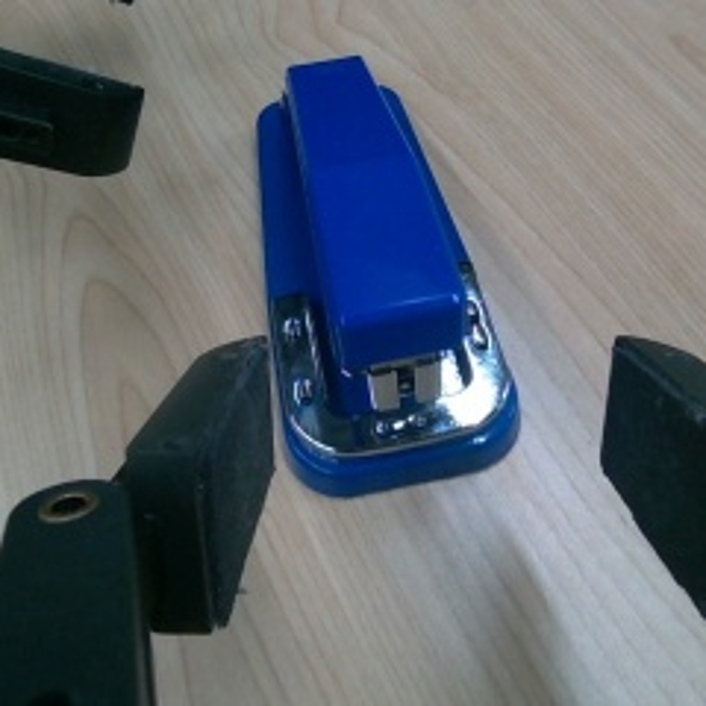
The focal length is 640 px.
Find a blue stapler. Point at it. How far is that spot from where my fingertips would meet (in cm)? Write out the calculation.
Where the fingertips would meet: at (440, 390), depth ≈ 11.2 cm
Blue stapler: at (398, 389), depth ≈ 14.2 cm
Forward = object depth - fingertip depth = 14.2 - 11.2 = 3.0 cm
Right of the fingertips ≈ -0.7 cm
Down from the fingertips ≈ 0.2 cm
Distance = √(forward² + right² + down²) = √(3.0² + (-0.7)² + 0.2²) = 3.1 cm
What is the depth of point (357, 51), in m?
0.243
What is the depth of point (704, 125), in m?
0.215
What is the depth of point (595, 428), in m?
0.160
